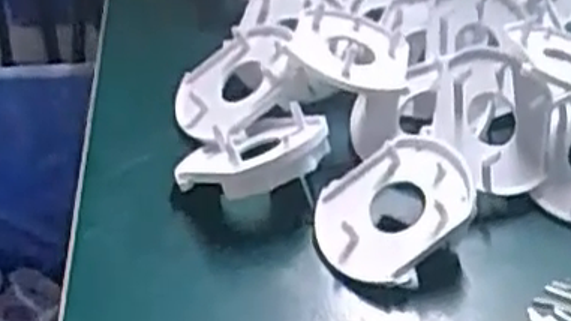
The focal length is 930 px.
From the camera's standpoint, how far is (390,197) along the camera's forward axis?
0.406 meters

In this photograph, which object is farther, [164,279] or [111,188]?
[111,188]

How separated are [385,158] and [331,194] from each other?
0.095ft

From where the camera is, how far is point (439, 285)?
39.3 centimetres

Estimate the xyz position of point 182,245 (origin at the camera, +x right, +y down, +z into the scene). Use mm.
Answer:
(-45, 37, 412)

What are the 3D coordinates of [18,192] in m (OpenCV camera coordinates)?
(-0.226, 0.028, 0.826)

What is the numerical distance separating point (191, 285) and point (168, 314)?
0.018 m

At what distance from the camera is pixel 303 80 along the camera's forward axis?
0.457 m

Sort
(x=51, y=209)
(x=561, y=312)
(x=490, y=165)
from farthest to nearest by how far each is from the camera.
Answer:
(x=51, y=209), (x=490, y=165), (x=561, y=312)

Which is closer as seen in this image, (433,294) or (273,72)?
(433,294)

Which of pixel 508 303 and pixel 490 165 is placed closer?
pixel 508 303

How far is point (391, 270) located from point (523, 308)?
57mm

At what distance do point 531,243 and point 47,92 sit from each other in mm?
482

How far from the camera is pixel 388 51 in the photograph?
18.37 inches

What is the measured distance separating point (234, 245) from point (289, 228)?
2.5 centimetres

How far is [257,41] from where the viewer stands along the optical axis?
47.2cm

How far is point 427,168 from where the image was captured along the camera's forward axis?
0.398 meters

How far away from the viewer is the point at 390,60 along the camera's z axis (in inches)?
18.24

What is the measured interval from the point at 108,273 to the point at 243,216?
0.203 ft

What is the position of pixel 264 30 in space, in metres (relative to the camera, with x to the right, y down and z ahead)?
(-0.010, -0.065, 0.475)

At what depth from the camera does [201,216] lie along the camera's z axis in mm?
424

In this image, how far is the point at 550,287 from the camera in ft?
1.259

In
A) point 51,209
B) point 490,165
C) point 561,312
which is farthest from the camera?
point 51,209
